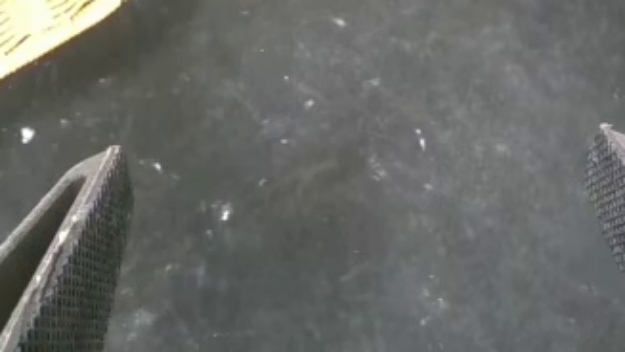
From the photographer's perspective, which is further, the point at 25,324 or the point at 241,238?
the point at 241,238

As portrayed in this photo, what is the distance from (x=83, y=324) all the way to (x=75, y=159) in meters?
0.18

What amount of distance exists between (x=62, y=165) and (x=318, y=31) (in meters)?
0.14

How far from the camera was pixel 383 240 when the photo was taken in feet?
0.90

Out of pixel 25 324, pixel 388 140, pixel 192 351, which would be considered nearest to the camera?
pixel 25 324

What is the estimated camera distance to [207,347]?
0.793 ft

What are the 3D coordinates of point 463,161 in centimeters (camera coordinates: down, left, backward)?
(-0.7, -7.2, -29.7)

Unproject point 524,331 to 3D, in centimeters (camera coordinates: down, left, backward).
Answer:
(6.7, -9.2, -26.6)

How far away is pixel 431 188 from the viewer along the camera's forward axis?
0.944ft

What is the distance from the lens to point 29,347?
0.08 m

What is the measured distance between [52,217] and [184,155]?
0.576 feet

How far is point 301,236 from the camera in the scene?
10.52 inches

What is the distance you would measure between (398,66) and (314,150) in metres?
0.07

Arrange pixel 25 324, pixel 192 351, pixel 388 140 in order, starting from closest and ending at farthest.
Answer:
1. pixel 25 324
2. pixel 192 351
3. pixel 388 140

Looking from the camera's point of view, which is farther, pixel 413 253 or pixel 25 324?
pixel 413 253

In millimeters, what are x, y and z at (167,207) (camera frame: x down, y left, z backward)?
(13, 62, -262)

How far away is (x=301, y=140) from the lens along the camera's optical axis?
0.941ft

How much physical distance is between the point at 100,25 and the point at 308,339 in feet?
0.57

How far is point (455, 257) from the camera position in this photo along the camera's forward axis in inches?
10.85

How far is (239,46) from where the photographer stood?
302 millimetres

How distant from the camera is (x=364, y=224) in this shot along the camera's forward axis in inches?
10.81

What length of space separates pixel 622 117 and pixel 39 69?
0.29 m
